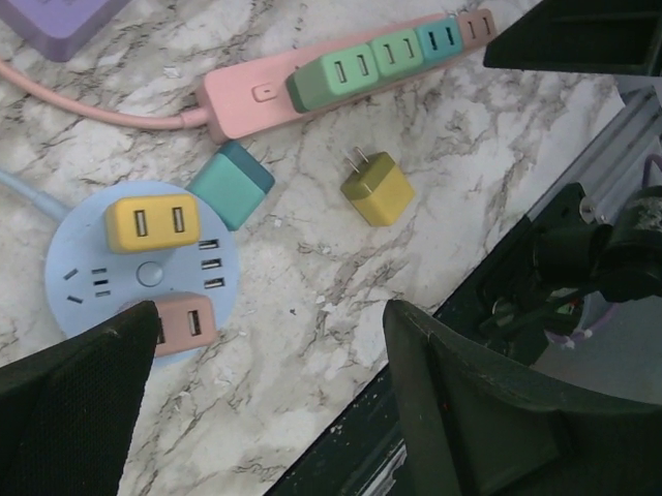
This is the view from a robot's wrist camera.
Query: To get the round blue socket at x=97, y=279 sliding away from the teal plug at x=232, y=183, which side of it do I hit, right or left, camera view?
Result: right
Query: Would taping a card over the right half of the image leave the round blue socket mostly uncovered?
Result: yes
Query: If the photo is trimmed a little at a time from the top, which of the round blue socket or the teal plug gets cut off first?
Result: the teal plug
